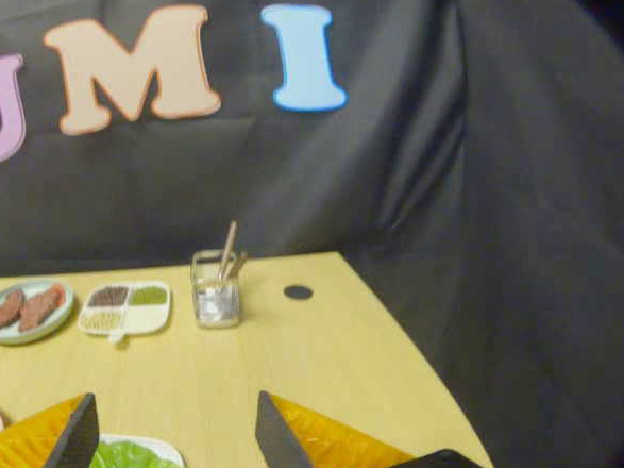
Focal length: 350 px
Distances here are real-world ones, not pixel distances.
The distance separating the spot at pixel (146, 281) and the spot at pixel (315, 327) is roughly 39 cm.
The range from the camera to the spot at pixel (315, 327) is 59 cm.
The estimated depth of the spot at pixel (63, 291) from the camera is 56 cm.
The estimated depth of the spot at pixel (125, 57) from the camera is 60 cm.
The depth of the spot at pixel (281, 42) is 69 cm.
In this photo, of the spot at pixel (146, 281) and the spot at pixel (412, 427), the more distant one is the spot at pixel (146, 281).
